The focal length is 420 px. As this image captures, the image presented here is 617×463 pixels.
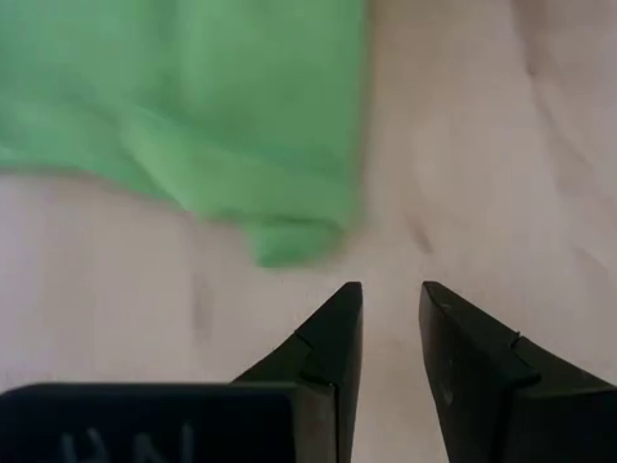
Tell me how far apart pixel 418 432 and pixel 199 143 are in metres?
0.132

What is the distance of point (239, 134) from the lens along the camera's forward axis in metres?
0.165

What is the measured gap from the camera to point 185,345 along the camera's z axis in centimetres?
16.3

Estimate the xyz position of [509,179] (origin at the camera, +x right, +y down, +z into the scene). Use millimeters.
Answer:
(72, -19, 143)

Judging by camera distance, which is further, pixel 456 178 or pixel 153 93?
pixel 153 93

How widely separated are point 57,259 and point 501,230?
178 millimetres

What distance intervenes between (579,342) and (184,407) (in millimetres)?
138

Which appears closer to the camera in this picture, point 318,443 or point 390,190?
point 318,443

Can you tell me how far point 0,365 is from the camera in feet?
0.596

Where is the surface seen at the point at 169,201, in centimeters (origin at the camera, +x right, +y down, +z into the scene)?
(-5.6, -1.2, 17.5)

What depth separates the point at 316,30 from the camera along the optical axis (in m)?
0.163

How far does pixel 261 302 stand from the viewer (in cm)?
15.8

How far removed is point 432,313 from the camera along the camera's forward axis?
8.6 cm

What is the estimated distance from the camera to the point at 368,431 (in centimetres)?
14.1

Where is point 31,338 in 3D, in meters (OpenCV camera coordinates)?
(-0.113, 0.044, 0.180)

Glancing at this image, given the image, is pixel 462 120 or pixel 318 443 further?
pixel 462 120

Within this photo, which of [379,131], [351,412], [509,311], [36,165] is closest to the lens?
[351,412]

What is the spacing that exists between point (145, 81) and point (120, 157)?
33 mm

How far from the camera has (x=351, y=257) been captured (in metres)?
0.153

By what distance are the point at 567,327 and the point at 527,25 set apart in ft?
0.369

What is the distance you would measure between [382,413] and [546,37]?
15.0cm

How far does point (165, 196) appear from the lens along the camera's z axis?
0.576 feet

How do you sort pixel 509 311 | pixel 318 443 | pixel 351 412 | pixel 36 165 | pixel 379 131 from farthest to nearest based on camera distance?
pixel 36 165 → pixel 379 131 → pixel 509 311 → pixel 351 412 → pixel 318 443
